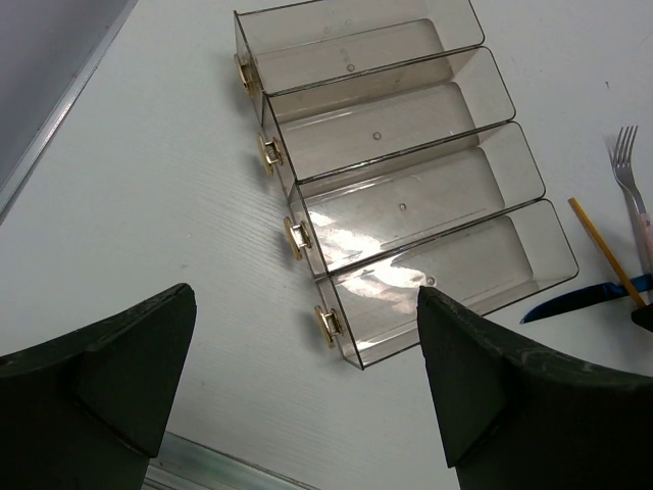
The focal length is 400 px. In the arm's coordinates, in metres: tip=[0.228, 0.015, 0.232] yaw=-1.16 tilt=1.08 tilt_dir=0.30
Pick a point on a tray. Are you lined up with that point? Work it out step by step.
Tray: at (513, 255)
Where the gripper would land, going straight down: (264, 310)
Gap right in the image ≈ 0.258 m
Gap up in the image ≈ 0.060 m
Image right, in the arm's axes = (cos(yaw), sin(yaw)) = (cos(-1.16), sin(-1.16)) = (0.399, -0.917)
Image up, in the arm's axes = (-sin(yaw), cos(yaw)) = (0.917, 0.399)
Move = gap right × image right + gap up × image up = 0.258 × (0.399, -0.917) + 0.060 × (0.917, 0.399) = (0.158, -0.213) m
Target = tip + move = (0.228, 0.015) + (0.158, -0.213) = (0.386, -0.198) m
Distance to move = √(0.158² + (-0.213)²) = 0.265 m
Lined up (within 0.02 m)? 0.265 ≥ 0.02, so no
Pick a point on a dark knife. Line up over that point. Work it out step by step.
Dark knife: at (588, 296)
Where the gripper would land, going straight down: (264, 310)
Gap right in the image ≈ 0.344 m
Gap up in the image ≈ 0.018 m
Image right, in the arm's axes = (cos(yaw), sin(yaw)) = (cos(-1.16), sin(-1.16)) = (0.399, -0.917)
Image up, in the arm's axes = (-sin(yaw), cos(yaw)) = (0.917, 0.399)
Move = gap right × image right + gap up × image up = 0.344 × (0.399, -0.917) + 0.018 × (0.917, 0.399) = (0.154, -0.308) m
Target = tip + move = (0.228, 0.015) + (0.154, -0.308) = (0.382, -0.293) m
Distance to move = √(0.154² + (-0.308)²) = 0.344 m
Lined up already (within 0.02 m)? 0.344 ≥ 0.02, so no
